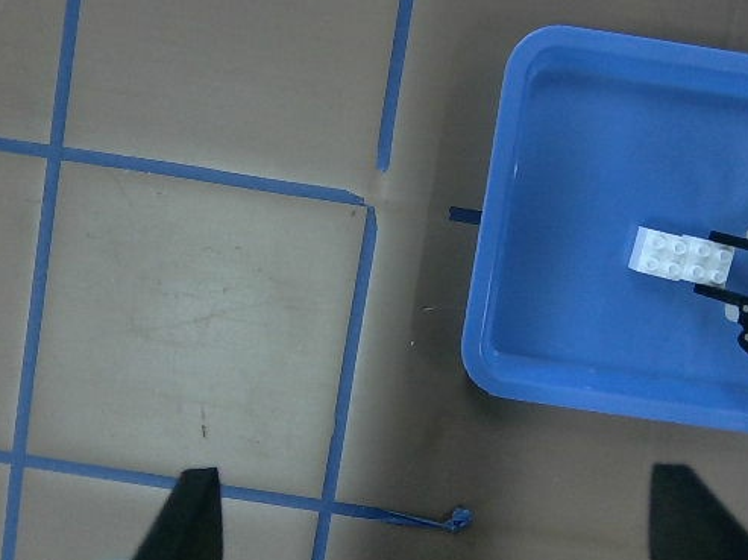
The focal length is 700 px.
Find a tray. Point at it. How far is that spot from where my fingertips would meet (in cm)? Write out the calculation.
Where the fingertips would meet: at (439, 473), depth ~ 16.0 cm
Tray: at (625, 134), depth ~ 51.7 cm
Ahead = object depth - fingertip depth = 51.7 - 16.0 = 35.7 cm
Right of the fingertips ~ 16.4 cm
Down from the fingertips ~ -12.0 cm
Distance = sqrt(ahead**2 + right**2 + down**2) = sqrt(35.7**2 + 16.4**2 + (-12.0)**2) = 41.1 cm
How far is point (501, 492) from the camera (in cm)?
54.1
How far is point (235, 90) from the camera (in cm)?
51.7
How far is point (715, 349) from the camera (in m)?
0.530
